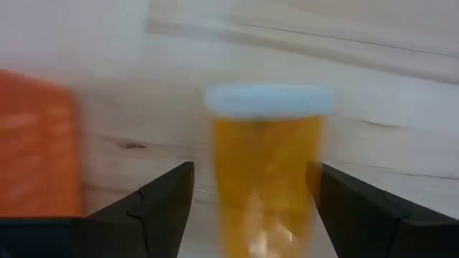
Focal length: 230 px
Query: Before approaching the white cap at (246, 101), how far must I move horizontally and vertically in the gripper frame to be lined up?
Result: 0.003 meters to the left, 0.030 meters up
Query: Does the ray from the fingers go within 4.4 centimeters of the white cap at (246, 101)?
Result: yes
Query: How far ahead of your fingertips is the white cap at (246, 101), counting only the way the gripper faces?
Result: roughly 0.011 meters
